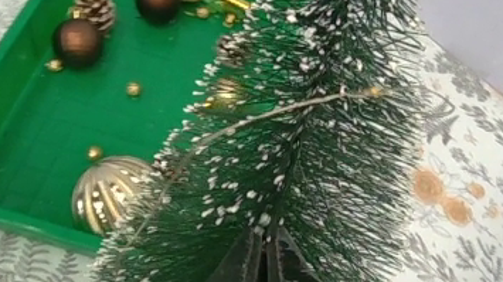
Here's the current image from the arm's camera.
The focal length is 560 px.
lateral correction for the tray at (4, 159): left by 23 cm
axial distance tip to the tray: 24 cm
